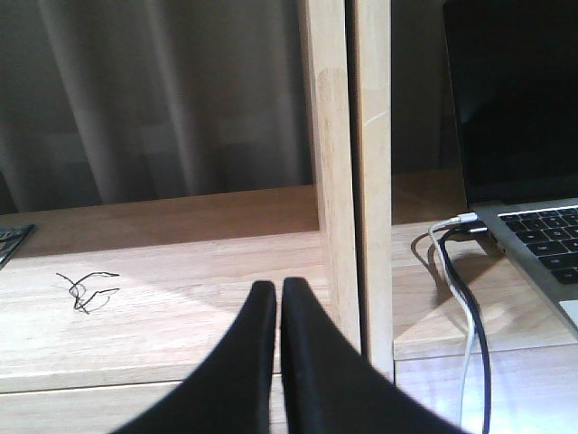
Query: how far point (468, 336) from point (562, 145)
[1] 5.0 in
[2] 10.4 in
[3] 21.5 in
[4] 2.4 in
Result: [2]
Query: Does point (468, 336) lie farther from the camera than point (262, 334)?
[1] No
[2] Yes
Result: [2]
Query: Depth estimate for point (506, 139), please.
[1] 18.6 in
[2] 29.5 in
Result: [1]
